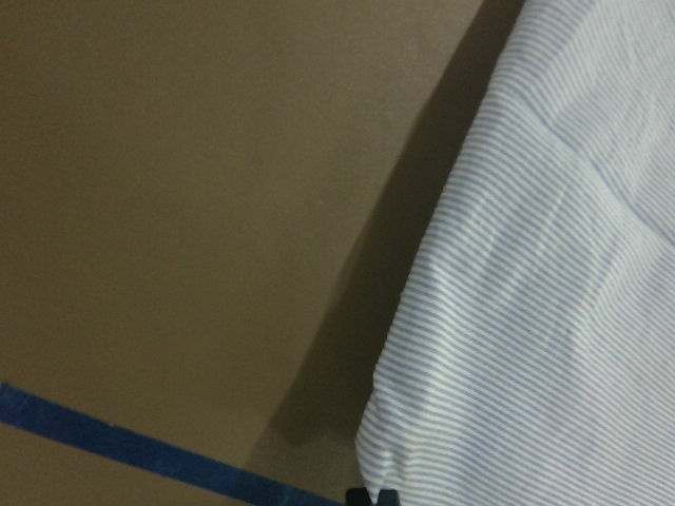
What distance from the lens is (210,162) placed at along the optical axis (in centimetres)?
15.6

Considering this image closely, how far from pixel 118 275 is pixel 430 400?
113 mm

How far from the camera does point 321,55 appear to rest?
0.540ft

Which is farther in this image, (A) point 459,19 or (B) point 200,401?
(A) point 459,19

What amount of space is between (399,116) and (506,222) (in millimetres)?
58

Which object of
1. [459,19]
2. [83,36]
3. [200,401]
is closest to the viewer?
[83,36]

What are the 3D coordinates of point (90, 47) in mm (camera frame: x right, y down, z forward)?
(-72, -61, 142)

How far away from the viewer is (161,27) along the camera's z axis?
0.148 meters

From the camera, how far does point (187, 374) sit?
0.527 ft

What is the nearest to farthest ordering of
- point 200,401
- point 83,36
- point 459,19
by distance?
point 83,36 → point 200,401 → point 459,19

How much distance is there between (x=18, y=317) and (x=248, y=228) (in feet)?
0.235

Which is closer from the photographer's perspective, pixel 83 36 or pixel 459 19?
pixel 83 36

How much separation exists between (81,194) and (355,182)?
88mm

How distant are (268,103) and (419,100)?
0.058 metres

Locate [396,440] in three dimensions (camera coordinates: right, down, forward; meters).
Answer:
(0.020, 0.064, 0.169)

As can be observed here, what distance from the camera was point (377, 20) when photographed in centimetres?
17.1

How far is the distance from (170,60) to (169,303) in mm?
75

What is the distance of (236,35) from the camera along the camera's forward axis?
15.4 centimetres

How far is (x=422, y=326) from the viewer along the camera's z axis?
0.563ft

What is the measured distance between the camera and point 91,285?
0.148 m

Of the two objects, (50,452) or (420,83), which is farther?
(420,83)

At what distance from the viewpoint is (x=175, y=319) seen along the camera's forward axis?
0.157m

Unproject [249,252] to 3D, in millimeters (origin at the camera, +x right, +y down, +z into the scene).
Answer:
(-29, -1, 163)
